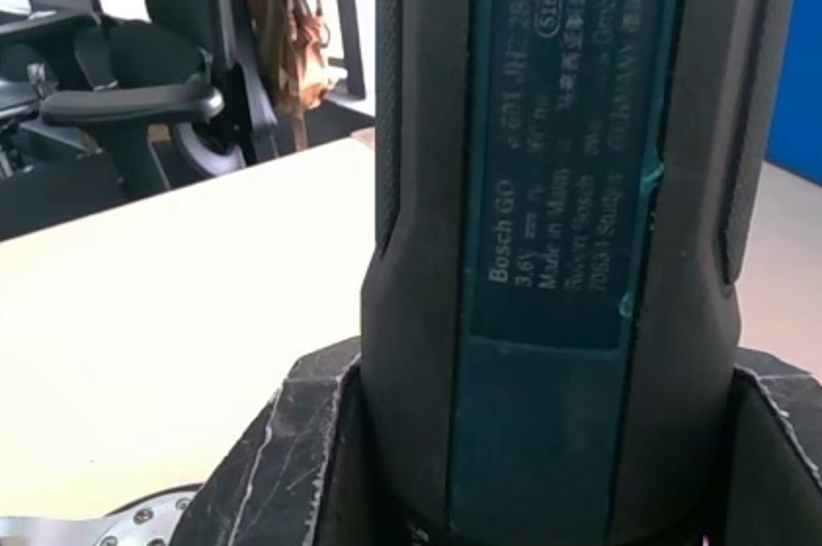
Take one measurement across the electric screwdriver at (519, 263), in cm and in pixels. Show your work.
Physical span ≈ 3.2 cm
Edge pixels: (372, 259), (739, 271)
Span in pixels = √((739 - 372)² + (271 - 259)²) = 367 px
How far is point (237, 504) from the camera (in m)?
0.06
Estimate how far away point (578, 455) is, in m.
0.07
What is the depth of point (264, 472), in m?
0.06
